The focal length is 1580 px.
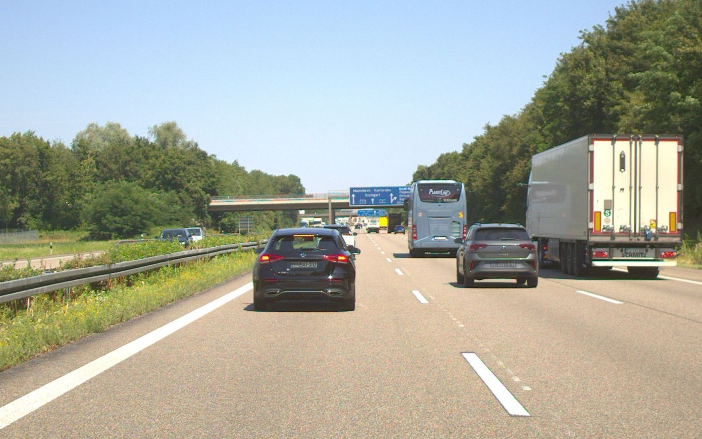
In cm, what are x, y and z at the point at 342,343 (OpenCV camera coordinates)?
(-11, 160, 2049)

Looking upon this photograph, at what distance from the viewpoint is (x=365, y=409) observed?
43.3 ft

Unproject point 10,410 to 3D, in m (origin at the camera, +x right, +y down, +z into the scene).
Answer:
(-2.78, 1.55, 12.90)

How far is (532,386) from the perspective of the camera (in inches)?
593

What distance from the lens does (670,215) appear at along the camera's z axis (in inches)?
1658

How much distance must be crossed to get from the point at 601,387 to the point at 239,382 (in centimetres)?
350

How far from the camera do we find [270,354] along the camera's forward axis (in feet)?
61.5

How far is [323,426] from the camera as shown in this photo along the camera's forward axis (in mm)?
12038

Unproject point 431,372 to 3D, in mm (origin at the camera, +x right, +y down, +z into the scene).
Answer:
(852, 1607, 16592)

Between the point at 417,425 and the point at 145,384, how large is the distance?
13.2 feet

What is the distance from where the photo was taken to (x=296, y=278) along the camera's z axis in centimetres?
2525

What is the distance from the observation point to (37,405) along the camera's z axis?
1332cm

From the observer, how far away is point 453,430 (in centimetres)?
1187

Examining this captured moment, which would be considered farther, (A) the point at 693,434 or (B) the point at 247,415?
(B) the point at 247,415

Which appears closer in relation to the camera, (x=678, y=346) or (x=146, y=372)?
(x=146, y=372)

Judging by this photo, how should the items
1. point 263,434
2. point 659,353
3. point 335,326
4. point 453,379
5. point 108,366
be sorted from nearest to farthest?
point 263,434 → point 453,379 → point 108,366 → point 659,353 → point 335,326

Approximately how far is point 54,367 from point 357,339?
5342 mm

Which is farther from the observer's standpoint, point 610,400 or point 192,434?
point 610,400

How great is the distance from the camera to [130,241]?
3657 cm

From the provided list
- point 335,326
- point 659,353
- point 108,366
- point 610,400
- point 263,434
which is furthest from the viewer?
point 335,326

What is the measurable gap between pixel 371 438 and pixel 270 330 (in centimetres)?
1173

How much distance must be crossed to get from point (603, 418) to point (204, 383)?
4.33 m

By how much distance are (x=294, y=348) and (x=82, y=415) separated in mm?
7034
